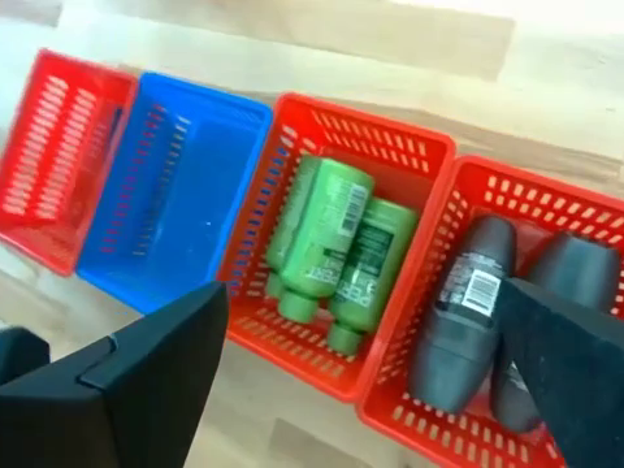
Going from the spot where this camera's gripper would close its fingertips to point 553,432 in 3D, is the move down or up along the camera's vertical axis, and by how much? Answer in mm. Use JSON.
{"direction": "down", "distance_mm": 23}

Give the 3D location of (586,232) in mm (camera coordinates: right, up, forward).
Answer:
(153, 1, 226)

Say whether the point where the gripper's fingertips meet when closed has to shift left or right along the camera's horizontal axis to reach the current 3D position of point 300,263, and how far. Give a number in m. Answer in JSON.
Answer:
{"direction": "left", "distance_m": 0.022}

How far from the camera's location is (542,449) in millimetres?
232

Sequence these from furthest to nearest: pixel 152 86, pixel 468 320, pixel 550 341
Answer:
pixel 152 86, pixel 468 320, pixel 550 341

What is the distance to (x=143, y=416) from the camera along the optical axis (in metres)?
0.07

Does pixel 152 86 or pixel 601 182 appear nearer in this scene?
pixel 601 182

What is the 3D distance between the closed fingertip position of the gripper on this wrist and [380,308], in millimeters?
152

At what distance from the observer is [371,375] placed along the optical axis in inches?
8.79

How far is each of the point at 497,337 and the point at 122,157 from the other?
0.27 m

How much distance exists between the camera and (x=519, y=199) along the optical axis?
0.762 ft

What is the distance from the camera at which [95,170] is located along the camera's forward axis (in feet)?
1.26

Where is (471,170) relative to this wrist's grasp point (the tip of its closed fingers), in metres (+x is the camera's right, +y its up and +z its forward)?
(0.069, 0.052, 0.114)

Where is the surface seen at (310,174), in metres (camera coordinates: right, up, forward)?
(-0.001, 0.039, 0.278)

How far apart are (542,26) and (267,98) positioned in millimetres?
198

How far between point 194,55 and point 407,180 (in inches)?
8.45

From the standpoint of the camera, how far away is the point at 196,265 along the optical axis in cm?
33.8

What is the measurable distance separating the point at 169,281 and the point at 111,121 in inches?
6.31

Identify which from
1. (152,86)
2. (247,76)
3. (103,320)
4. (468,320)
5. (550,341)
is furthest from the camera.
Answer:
(103,320)

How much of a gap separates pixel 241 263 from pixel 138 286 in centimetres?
8.3

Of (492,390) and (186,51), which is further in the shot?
(186,51)

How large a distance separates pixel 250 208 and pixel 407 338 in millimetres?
125

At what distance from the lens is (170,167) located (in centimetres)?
34.3

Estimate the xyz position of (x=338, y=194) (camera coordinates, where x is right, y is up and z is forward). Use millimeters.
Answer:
(16, 23, 250)

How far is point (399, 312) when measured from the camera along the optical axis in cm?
22.3

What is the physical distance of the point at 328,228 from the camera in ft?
0.82

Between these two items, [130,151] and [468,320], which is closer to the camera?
[468,320]
